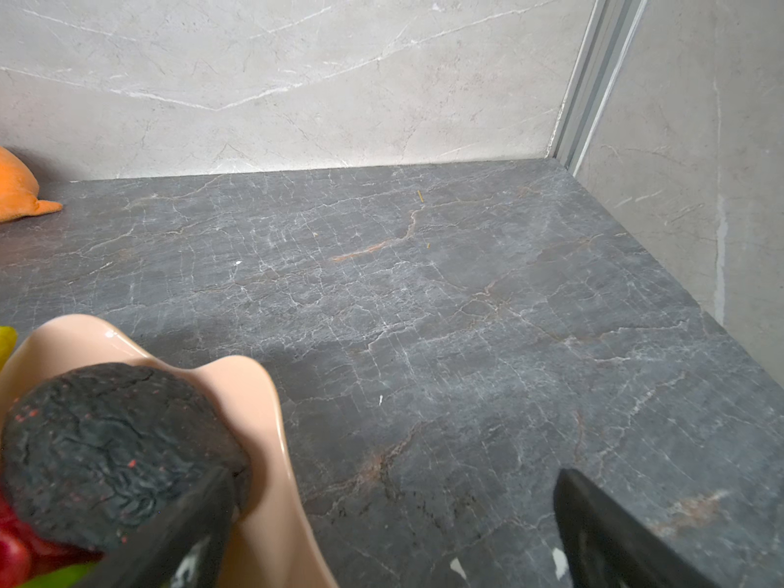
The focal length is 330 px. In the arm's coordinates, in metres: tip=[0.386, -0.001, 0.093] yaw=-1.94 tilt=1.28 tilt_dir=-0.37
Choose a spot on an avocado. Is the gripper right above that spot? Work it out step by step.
Avocado: pixel (113, 452)
Spot straight below the gripper: (397, 552)
Error right in the image ≈ -0.087 m
Error up in the image ≈ 0.007 m
Image right, in the arm's axes = (cos(yaw), sin(yaw)) = (cos(-1.94), sin(-1.94)) = (-0.361, -0.933)
Image up, in the arm's axes = (-sin(yaw), cos(yaw)) = (0.933, -0.361)
Move = error right × image right + error up × image up = -0.087 × (-0.361, -0.933) + 0.007 × (0.933, -0.361) = (0.038, 0.079) m
Goal = tip + move = (0.386, -0.001) + (0.038, 0.079) = (0.424, 0.078) m
Length of the move = √(0.038² + 0.079²) = 0.088 m
Lined up (within 0.02 m)? 0.088 ≥ 0.02, so no
